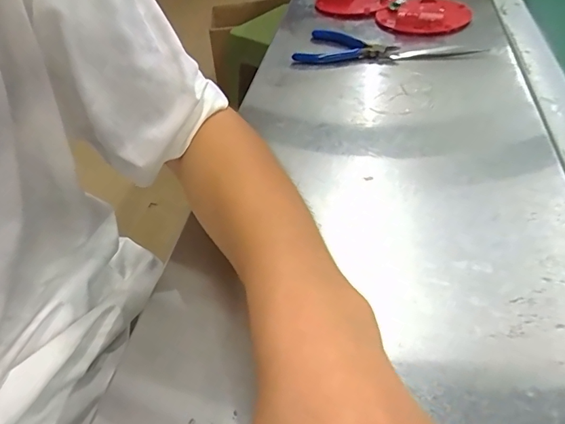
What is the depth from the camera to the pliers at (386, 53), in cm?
54.8
